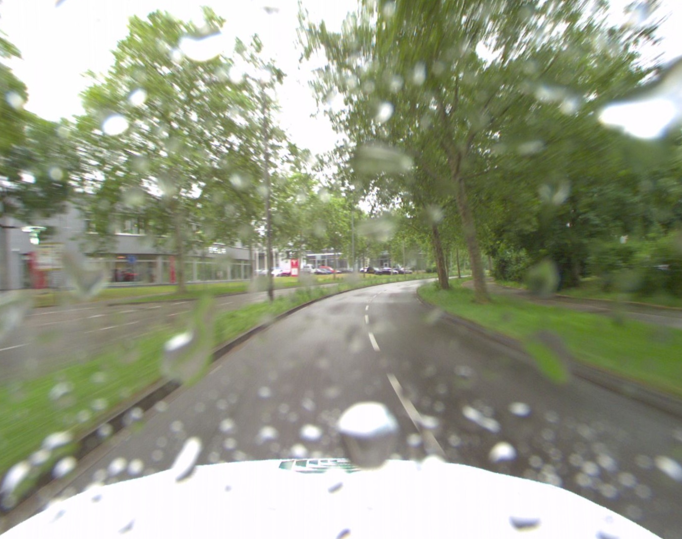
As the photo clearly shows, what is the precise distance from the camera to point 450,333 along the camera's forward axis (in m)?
12.7

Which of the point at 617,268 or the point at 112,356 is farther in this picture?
the point at 617,268

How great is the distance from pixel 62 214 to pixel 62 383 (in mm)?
33036

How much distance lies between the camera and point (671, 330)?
1084cm

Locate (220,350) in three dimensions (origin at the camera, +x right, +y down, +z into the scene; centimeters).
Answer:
(-233, 152, 919)

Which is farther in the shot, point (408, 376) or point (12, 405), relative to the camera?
point (408, 376)

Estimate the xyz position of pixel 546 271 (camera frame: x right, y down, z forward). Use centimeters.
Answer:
(1352, 12, 3335)

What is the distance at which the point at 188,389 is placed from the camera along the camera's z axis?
616cm

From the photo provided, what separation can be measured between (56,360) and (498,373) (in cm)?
625

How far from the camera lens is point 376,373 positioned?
24.5ft

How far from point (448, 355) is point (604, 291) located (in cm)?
1926

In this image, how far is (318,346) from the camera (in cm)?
1008

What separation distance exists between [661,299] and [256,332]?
1582cm

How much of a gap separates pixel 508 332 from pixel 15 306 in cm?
2444

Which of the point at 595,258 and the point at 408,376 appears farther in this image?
the point at 595,258

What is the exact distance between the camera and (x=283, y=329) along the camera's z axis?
1312 cm

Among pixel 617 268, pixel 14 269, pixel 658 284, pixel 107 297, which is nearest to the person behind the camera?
pixel 658 284

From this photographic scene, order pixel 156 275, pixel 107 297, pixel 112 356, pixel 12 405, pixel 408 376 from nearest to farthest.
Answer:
pixel 12 405 < pixel 112 356 < pixel 408 376 < pixel 107 297 < pixel 156 275

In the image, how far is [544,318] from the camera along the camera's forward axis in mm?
13695

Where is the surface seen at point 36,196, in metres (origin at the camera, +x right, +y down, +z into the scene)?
(-15.67, -3.68, 24.17)

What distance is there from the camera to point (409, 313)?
19.0 metres

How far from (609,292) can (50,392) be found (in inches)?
1007

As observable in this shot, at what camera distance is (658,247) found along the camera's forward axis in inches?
804
